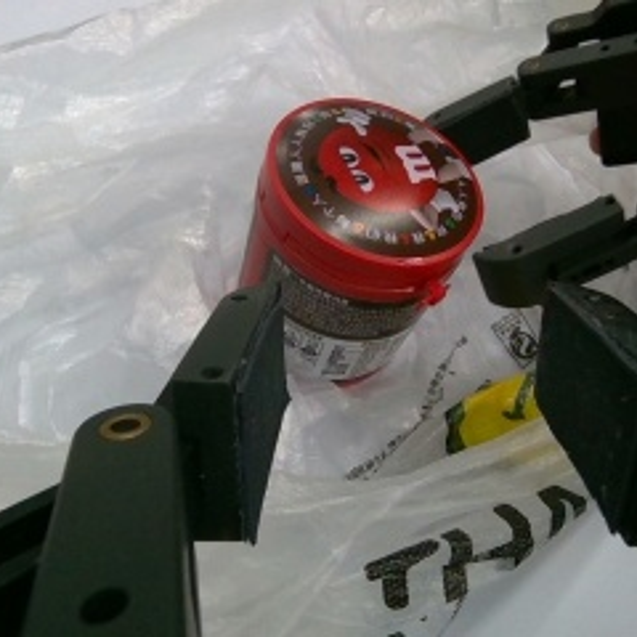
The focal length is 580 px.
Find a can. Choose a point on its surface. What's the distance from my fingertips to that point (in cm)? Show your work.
Where the fingertips would meet: pixel (407, 329), depth ≈ 11.2 cm
Can: pixel (370, 205), depth ≈ 15.2 cm
Ahead = object depth - fingertip depth = 15.2 - 11.2 = 4.0 cm
Right of the fingertips ≈ -0.6 cm
Down from the fingertips ≈ -3.2 cm
Straight-line distance = √(ahead² + right² + down²) = √(4.0² + (-0.6)² + (-3.2)²) = 5.2 cm
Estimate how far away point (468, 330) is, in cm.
22.8
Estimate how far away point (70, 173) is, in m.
0.198
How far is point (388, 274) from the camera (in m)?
0.150
